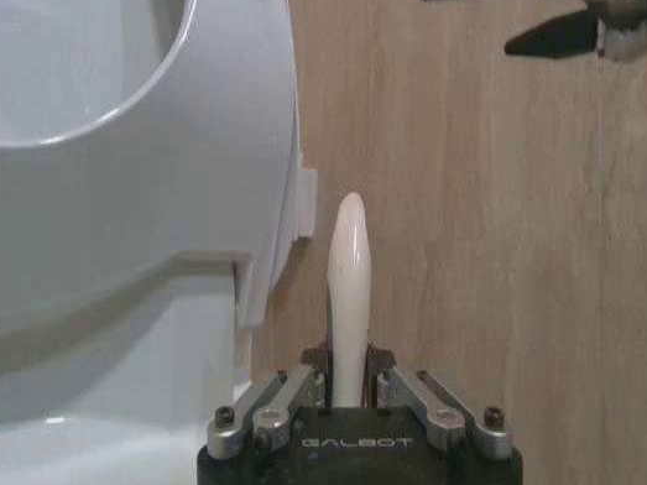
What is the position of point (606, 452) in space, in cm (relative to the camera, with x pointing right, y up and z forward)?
(30.8, -17.1, 42.5)

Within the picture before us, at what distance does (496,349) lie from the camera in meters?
0.498

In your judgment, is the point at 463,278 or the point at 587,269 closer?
the point at 587,269

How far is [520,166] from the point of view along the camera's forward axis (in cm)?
48.3

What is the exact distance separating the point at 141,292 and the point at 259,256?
0.084 metres

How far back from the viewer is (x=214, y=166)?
10.32 inches

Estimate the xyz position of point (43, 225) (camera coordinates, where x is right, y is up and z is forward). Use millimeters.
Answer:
(-137, 6, 198)

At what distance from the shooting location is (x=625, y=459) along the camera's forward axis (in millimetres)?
415

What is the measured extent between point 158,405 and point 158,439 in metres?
0.017

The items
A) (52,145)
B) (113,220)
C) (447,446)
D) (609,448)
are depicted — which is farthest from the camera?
(609,448)

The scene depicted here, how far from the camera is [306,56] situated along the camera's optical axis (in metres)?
0.721

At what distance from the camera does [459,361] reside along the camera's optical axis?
524mm

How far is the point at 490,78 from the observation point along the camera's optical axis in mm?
508

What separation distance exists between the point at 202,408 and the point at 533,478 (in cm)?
40.5

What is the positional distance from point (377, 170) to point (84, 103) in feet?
1.379

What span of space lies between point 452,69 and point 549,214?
19.4 cm

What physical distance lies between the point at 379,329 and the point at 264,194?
1.134 feet

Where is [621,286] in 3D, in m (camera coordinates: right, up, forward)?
(0.321, -0.036, 0.419)

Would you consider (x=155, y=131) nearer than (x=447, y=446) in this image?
No

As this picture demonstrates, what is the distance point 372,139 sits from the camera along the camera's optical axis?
2.035ft

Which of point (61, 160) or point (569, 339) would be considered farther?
point (569, 339)

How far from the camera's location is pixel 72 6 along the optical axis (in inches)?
10.68

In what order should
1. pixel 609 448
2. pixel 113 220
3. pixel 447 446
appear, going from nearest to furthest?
1. pixel 447 446
2. pixel 113 220
3. pixel 609 448
